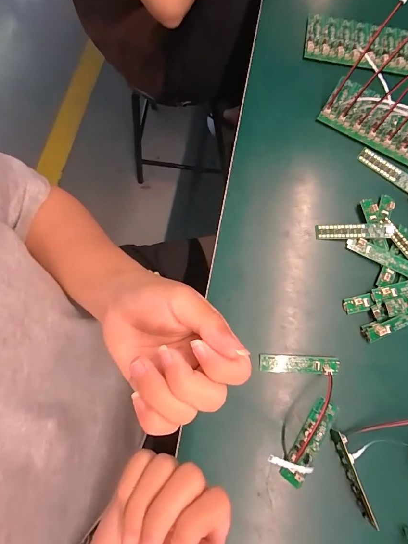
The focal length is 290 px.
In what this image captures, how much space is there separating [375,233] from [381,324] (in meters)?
0.103

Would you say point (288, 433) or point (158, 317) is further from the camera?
point (288, 433)

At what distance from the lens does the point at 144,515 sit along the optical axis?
7.21 inches

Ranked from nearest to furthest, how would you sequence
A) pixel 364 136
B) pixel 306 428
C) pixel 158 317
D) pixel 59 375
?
pixel 158 317 < pixel 59 375 < pixel 306 428 < pixel 364 136

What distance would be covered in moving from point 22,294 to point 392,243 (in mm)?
369

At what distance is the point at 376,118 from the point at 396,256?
0.186 metres

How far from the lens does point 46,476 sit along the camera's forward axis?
23.0 centimetres

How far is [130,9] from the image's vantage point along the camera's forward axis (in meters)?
0.452

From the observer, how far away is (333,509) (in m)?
0.287

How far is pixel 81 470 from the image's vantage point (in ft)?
0.857

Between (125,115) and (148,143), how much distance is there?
12.6 cm

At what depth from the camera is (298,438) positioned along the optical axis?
29.6 cm

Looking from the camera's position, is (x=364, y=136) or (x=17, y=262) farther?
(x=364, y=136)

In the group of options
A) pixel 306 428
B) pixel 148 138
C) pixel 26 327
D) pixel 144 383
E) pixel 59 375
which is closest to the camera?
pixel 144 383

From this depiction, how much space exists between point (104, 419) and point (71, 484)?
0.182 ft

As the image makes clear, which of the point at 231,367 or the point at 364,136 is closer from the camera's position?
the point at 231,367

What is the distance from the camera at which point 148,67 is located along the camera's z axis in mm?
581

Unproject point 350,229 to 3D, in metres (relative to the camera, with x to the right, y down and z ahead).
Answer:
(0.176, -0.052, 0.319)

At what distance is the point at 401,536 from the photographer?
0.920 feet

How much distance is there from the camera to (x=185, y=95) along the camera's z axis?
652mm

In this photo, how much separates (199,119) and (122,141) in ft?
1.107

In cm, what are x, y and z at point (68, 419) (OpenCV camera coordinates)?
(-10.4, 11.4, 25.2)

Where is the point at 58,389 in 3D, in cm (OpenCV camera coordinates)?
(-10.8, 8.7, 24.3)
